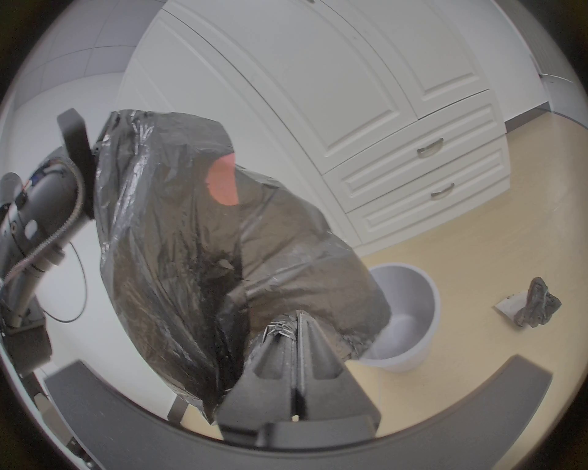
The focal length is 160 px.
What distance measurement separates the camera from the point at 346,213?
25.01 inches

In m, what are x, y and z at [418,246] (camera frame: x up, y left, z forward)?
(-0.047, -0.522, 0.565)

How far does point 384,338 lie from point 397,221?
44.9cm

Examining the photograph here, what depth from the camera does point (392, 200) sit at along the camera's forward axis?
0.552m

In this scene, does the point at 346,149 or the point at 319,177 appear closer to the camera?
the point at 346,149

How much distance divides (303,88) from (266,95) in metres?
0.131

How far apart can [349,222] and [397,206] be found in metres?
0.210

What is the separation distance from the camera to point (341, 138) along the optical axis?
0.479 metres

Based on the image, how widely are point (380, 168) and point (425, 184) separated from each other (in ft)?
0.636

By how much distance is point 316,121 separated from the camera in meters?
0.465

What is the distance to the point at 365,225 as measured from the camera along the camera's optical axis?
0.643 metres

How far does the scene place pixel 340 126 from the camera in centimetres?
45.6

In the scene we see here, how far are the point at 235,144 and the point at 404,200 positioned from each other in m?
0.706

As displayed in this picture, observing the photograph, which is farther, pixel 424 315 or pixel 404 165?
pixel 404 165

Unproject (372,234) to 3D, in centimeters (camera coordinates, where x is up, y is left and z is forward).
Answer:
(0.5, -34.7, 66.0)

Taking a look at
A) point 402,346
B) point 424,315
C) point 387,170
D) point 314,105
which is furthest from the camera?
point 387,170

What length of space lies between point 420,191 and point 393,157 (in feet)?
0.568

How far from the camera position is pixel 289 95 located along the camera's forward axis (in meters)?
0.429

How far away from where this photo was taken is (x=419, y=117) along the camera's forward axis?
358 mm

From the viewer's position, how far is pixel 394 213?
57.6 cm

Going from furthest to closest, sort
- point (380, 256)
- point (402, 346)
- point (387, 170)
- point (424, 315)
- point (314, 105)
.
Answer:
point (380, 256) > point (387, 170) > point (314, 105) > point (402, 346) > point (424, 315)

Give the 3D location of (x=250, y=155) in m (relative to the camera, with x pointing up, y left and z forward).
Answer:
(0.322, 0.174, 0.585)

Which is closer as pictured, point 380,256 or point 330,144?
point 330,144
